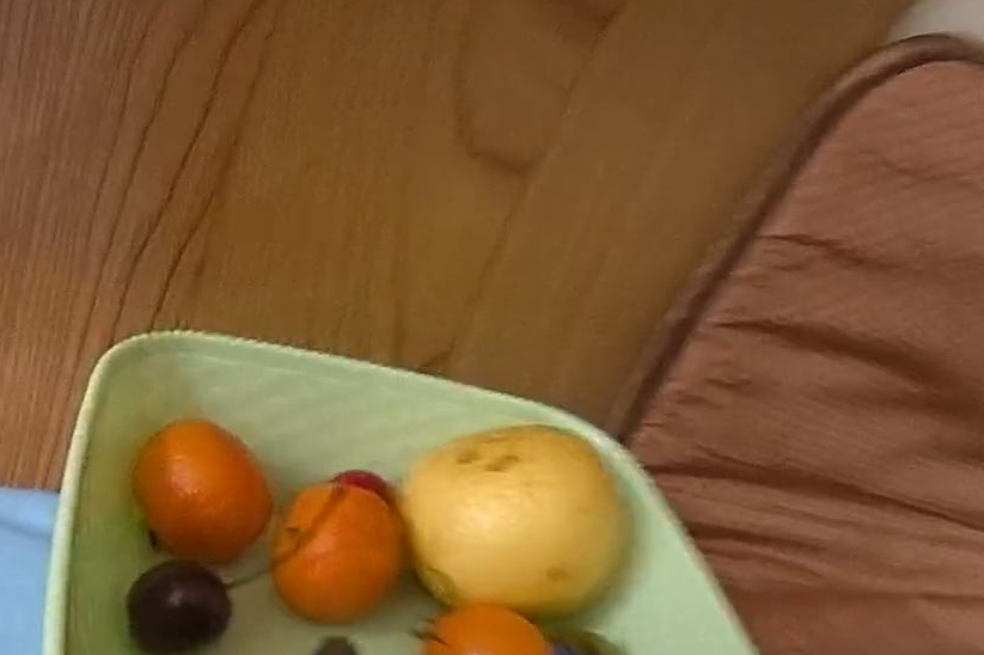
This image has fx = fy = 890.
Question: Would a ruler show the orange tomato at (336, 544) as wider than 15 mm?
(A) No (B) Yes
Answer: B

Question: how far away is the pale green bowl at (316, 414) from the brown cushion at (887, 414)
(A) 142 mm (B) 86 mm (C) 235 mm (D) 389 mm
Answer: C

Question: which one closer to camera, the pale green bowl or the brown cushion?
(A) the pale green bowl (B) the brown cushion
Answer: A

